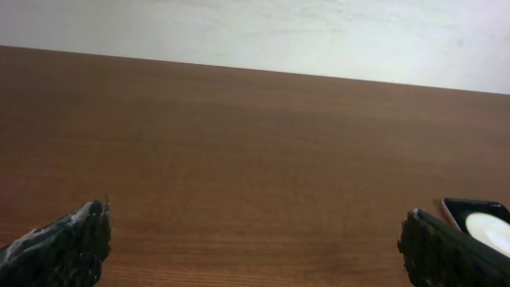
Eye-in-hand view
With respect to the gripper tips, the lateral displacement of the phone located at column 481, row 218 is 0.237 meters right.
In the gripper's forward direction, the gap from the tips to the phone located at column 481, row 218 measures 0.181 meters.
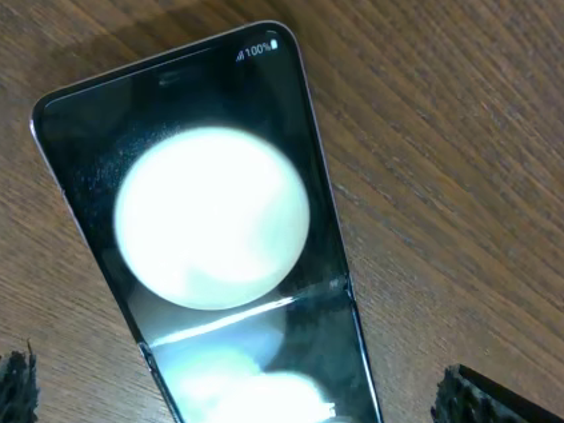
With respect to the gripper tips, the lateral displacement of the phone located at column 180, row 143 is 0.017 meters left.
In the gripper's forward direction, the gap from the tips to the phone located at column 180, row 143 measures 0.046 meters.
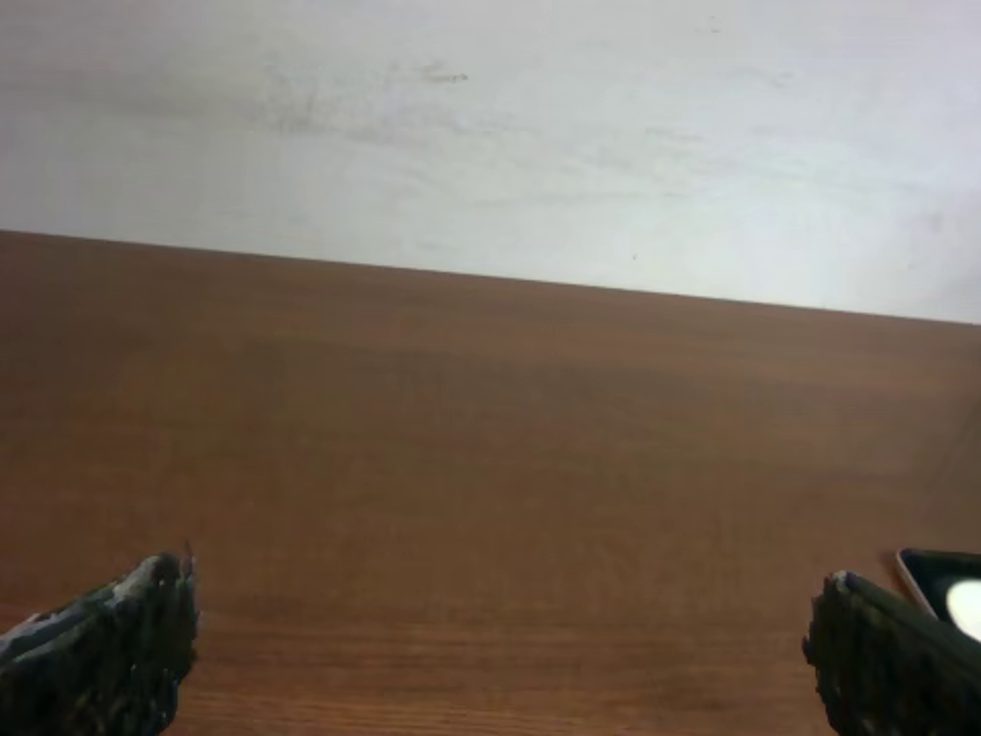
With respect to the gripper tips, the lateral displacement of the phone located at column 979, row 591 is 0.238 meters right.
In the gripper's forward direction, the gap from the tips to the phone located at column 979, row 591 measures 0.181 meters.
